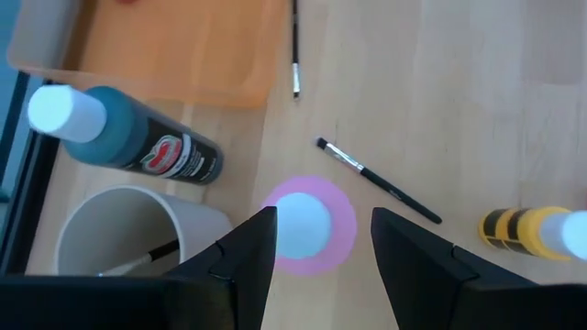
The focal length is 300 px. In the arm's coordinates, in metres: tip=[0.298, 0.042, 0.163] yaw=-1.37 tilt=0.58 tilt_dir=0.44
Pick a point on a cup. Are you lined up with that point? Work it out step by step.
Cup: pixel (129, 219)
Spot straight below the gripper: (336, 226)
Gap right in the image ~ -0.143 m
Gap up in the image ~ 0.004 m
Image right, in the arm's axes = (cos(yaw), sin(yaw)) = (cos(-1.37), sin(-1.37)) = (0.199, -0.980)
Image up, in the arm's axes = (-sin(yaw), cos(yaw)) = (0.980, 0.199)
Move = gap right * image right + gap up * image up = -0.143 * (0.199, -0.980) + 0.004 * (0.980, 0.199) = (-0.025, 0.141) m
Goal = tip + move = (0.298, 0.042) + (-0.025, 0.141) = (0.273, 0.183) m
Length of the move = sqrt((-0.025)**2 + 0.141**2) = 0.143 m
Lined up (within 0.02 m)? 0.143 >= 0.02, so no
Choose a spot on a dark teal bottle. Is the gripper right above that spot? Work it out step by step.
Dark teal bottle: pixel (116, 136)
Spot straight below the gripper: (336, 226)
Gap right in the image ~ -0.121 m
Gap up in the image ~ 0.050 m
Image right, in the arm's axes = (cos(yaw), sin(yaw)) = (cos(-1.37), sin(-1.37)) = (0.199, -0.980)
Image up, in the arm's axes = (-sin(yaw), cos(yaw)) = (0.980, 0.199)
Move = gap right * image right + gap up * image up = -0.121 * (0.199, -0.980) + 0.050 * (0.980, 0.199) = (0.025, 0.129) m
Goal = tip + move = (0.298, 0.042) + (0.025, 0.129) = (0.323, 0.171) m
Length of the move = sqrt(0.025**2 + 0.129**2) = 0.131 m
Lined up (within 0.02 m)? 0.131 >= 0.02, so no
